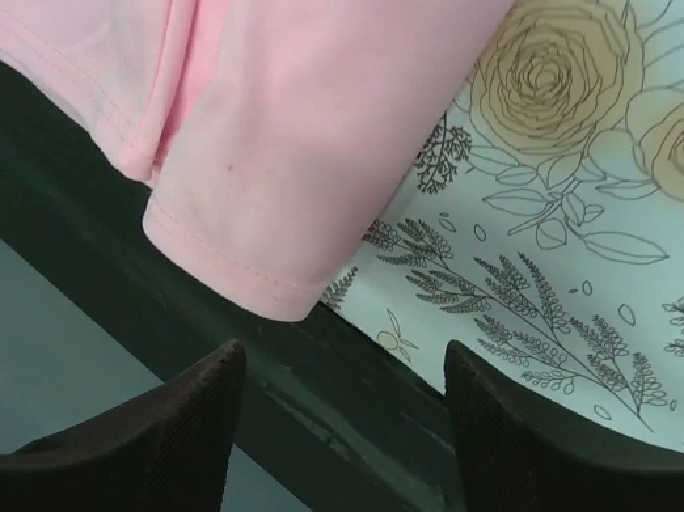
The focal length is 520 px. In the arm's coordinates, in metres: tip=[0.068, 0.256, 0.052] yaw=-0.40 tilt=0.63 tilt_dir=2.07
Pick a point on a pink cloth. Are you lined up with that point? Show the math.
Pink cloth: pixel (273, 97)
Spot straight below the gripper: (402, 293)
Error right in the image ≈ -0.036 m
Error up in the image ≈ 0.065 m
Image right, in the arm's axes = (cos(yaw), sin(yaw)) = (cos(-0.40), sin(-0.40)) = (0.921, -0.389)
Image up, in the arm's axes = (-sin(yaw), cos(yaw)) = (0.389, 0.921)
Move = error right × image right + error up × image up = -0.036 × (0.921, -0.389) + 0.065 × (0.389, 0.921) = (-0.008, 0.074) m
Goal = tip + move = (0.068, 0.256) + (-0.008, 0.074) = (0.060, 0.330) m
Distance to move = √((-0.008)² + 0.074²) = 0.074 m
Lined up (within 0.02 m)? 0.074 ≥ 0.02, so no
